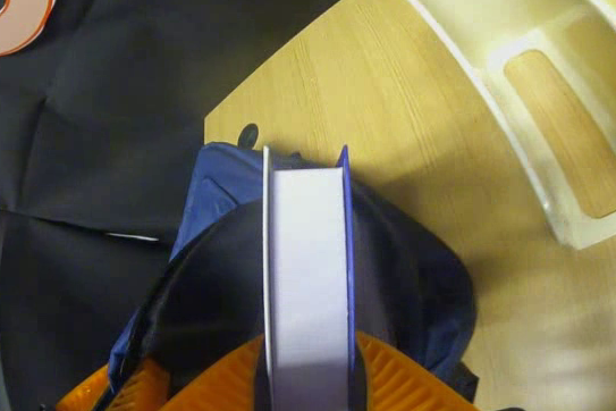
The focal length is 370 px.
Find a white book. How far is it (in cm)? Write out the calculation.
Pixel: (304, 192)
Edges: (265, 321), (352, 319)
Size in the image = √((352 - 265)² + (321 - 319)²) = 87 px
Physical size ≈ 3.1 cm
Depth = focal length · physical size / size in the image = 370 · 3.1 / 87 = 13.2 cm
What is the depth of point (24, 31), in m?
0.369
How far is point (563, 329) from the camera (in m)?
0.234
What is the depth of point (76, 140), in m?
0.627
